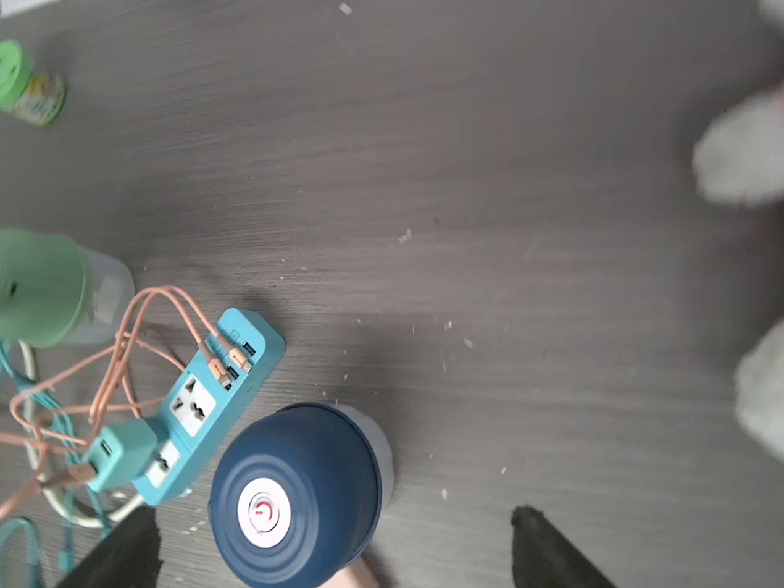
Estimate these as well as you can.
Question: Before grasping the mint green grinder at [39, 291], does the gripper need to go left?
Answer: Yes.

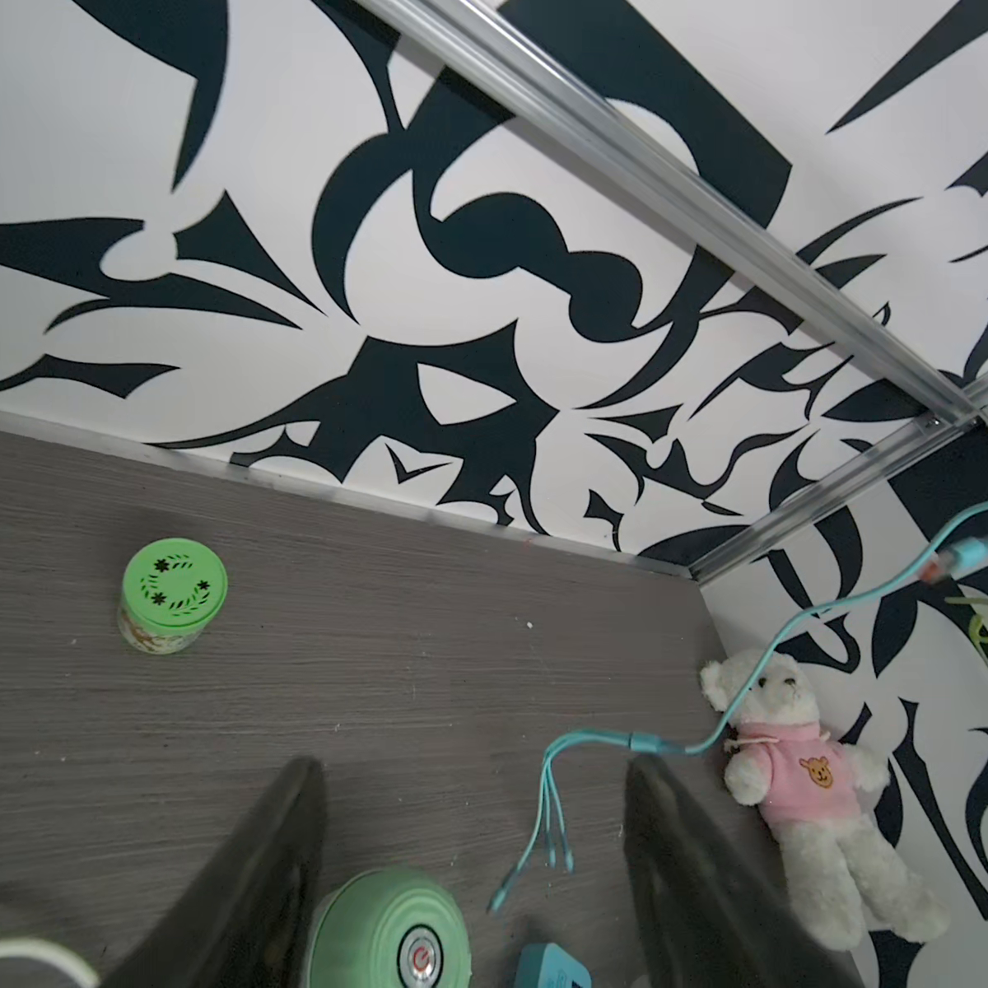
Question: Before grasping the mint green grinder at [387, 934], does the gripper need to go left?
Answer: Yes.

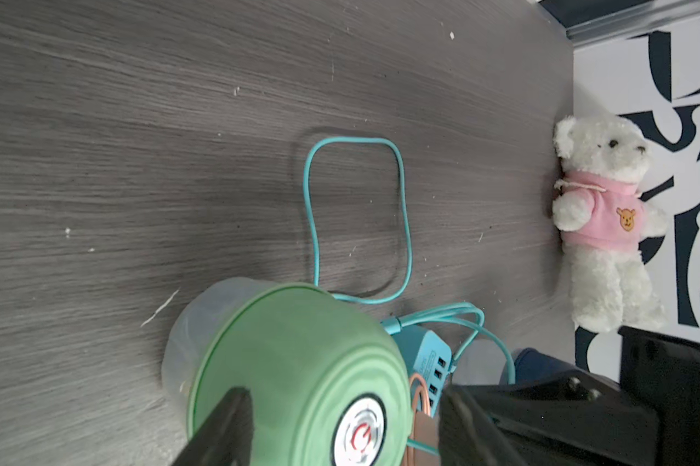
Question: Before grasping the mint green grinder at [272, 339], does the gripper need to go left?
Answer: Yes.

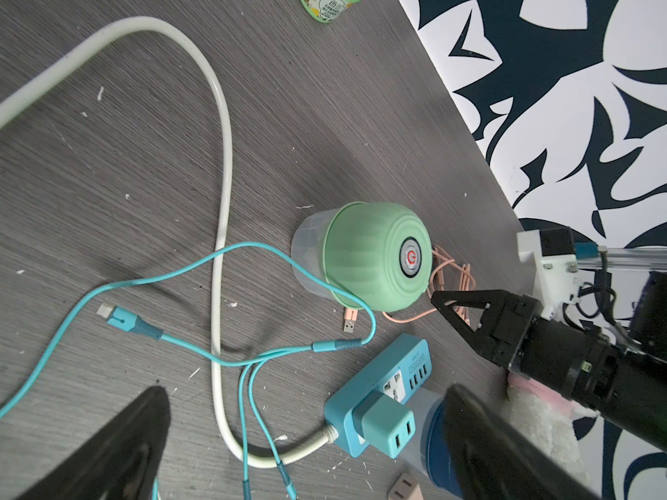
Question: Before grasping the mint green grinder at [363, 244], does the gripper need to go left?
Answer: No.

